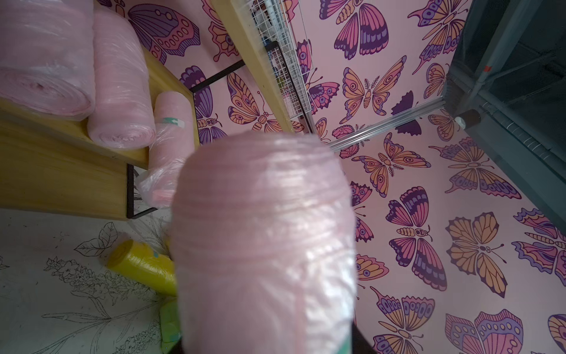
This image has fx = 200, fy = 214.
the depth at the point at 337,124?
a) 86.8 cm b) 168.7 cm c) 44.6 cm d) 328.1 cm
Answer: a) 86.8 cm
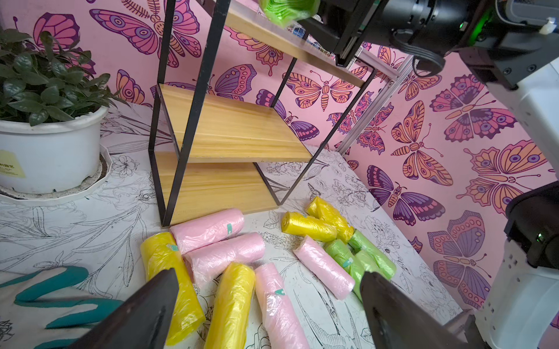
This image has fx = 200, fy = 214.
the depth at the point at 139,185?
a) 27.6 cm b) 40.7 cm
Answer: b) 40.7 cm
